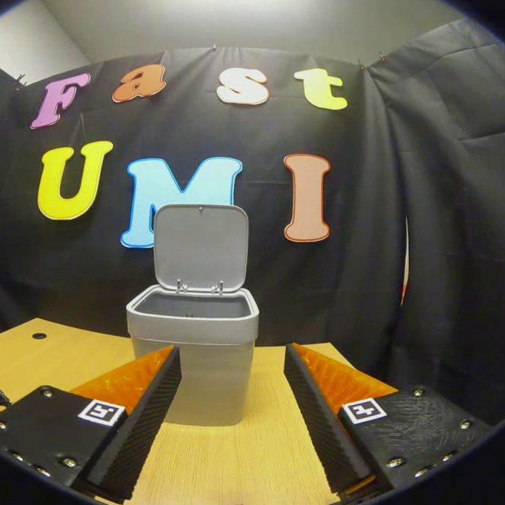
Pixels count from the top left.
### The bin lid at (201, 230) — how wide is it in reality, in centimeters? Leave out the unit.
18.9

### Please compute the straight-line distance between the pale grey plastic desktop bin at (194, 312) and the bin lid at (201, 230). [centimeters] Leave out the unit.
19.6

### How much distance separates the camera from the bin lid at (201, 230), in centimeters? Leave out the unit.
48.1

